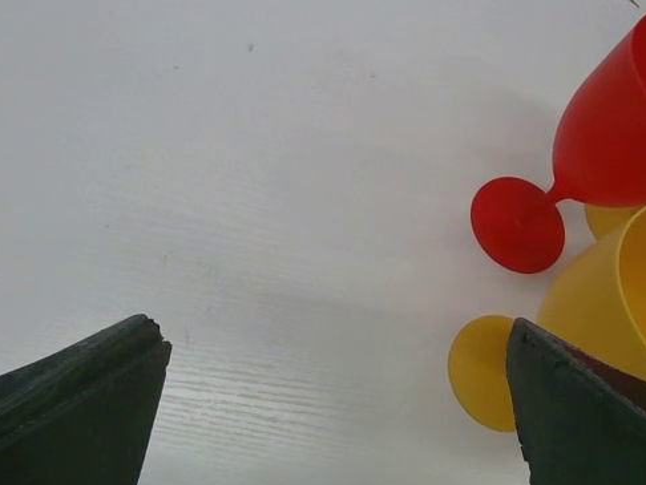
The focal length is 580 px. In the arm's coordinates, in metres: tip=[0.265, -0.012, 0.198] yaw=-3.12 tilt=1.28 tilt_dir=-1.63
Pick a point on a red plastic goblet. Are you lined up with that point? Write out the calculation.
Red plastic goblet: pixel (622, 149)
Spot straight below the gripper: (259, 416)
Error right in the image ≈ 0.150 m
Error up in the image ≈ 0.112 m
Image right, in the arm's axes = (cos(yaw), sin(yaw)) = (cos(-3.12), sin(-3.12)) = (-1.000, -0.022)
Image up, in the arm's axes = (-sin(yaw), cos(yaw)) = (0.022, -1.000)
Move = error right × image right + error up × image up = 0.150 × (-1.000, -0.022) + 0.112 × (0.022, -1.000) = (-0.148, -0.115) m
Target = tip + move = (0.265, -0.012) + (-0.148, -0.115) = (0.117, -0.127) m
Length of the move = √((-0.148)² + (-0.115)²) = 0.187 m
Lined up (within 0.02 m)? 0.187 ≥ 0.02, so no
